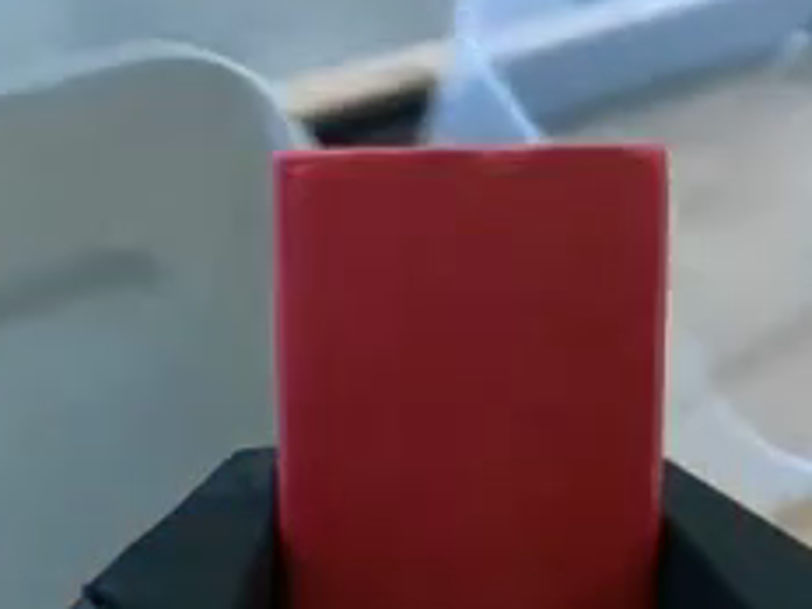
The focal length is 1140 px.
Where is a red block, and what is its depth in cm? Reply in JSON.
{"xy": [470, 257], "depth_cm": 8.6}
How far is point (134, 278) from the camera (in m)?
0.276
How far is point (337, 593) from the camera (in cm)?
8.8
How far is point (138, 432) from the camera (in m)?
0.265
